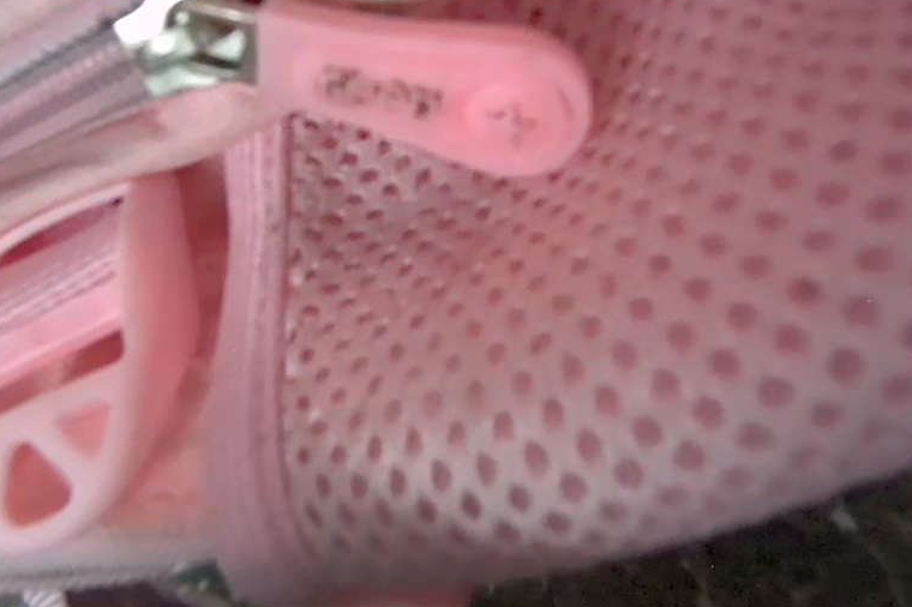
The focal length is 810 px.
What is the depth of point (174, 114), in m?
0.082
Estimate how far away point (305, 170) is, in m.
0.082
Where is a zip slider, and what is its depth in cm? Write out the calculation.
Location: (473, 90)
Edge pixels: (130, 13), (590, 119)
Size in pixels = √((590 - 130)² + (119 - 13)²) = 472 px
Real size ≈ 4.3 cm
Depth = focal length · real size / size in pixels = 810 · 4.3 / 472 = 7.4 cm
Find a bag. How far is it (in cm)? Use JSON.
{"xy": [129, 20], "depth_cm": 7.7}
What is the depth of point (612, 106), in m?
0.071
